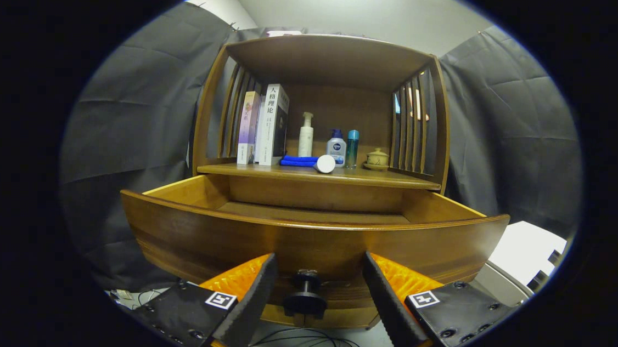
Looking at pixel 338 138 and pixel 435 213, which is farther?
pixel 338 138

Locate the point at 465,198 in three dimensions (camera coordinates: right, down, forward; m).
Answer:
(0.845, 0.137, 0.697)

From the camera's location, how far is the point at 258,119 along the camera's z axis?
47.8 cm

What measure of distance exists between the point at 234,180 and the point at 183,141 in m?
0.568

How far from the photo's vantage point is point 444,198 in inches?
10.44

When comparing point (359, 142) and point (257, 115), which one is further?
point (359, 142)

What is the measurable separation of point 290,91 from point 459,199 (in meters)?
1.063

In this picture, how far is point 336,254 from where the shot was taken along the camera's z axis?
137 millimetres

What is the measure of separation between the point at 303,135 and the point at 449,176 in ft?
3.026

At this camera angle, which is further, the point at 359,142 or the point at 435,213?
the point at 359,142

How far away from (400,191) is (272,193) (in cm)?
34.3

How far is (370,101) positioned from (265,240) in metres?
0.693

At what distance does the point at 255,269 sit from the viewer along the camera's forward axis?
0.109 metres

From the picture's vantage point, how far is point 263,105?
0.490 meters

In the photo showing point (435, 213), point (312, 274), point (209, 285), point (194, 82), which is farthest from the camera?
point (194, 82)

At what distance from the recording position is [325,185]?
17.68 inches

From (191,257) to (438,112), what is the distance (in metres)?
0.524

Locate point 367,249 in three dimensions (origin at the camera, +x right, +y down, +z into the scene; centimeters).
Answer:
(4.9, 7.4, 13.5)

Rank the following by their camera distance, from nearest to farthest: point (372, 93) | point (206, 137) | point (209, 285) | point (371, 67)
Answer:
point (209, 285)
point (206, 137)
point (371, 67)
point (372, 93)

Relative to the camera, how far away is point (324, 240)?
13.6cm

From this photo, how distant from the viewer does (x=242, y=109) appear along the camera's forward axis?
0.503 meters

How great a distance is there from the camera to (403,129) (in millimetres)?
525

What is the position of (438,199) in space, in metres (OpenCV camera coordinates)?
(0.251, 0.054, 0.282)
